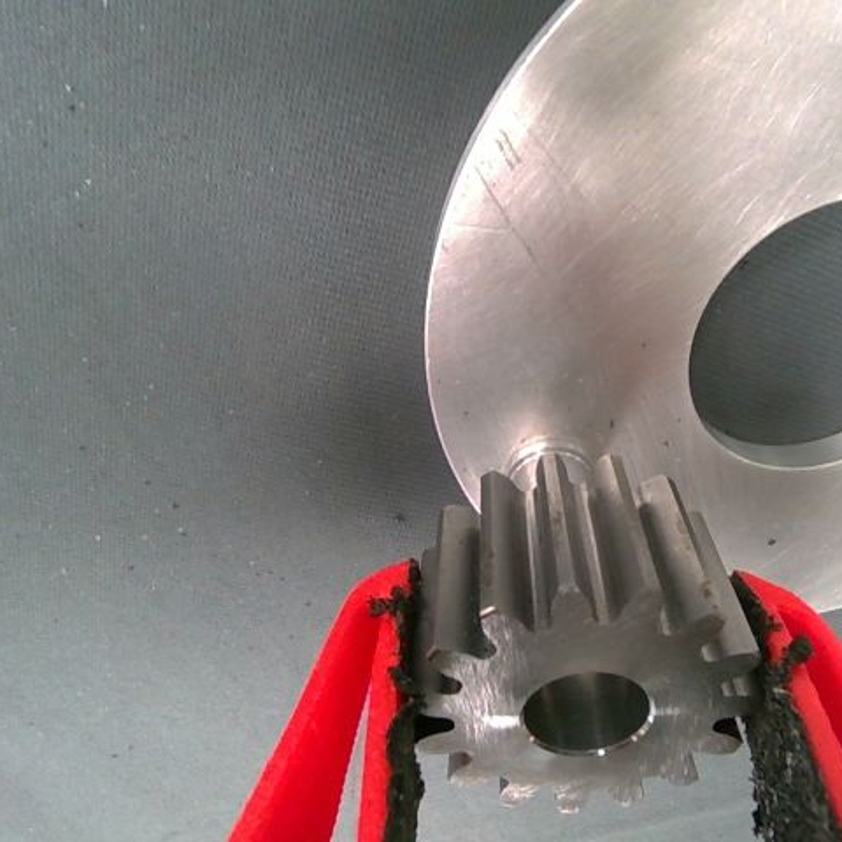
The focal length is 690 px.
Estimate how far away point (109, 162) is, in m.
0.094
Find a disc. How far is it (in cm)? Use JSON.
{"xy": [639, 244], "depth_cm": 10.3}
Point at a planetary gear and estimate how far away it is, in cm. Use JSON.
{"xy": [577, 641], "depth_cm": 7.4}
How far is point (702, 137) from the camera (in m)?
0.096
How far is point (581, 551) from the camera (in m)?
0.076
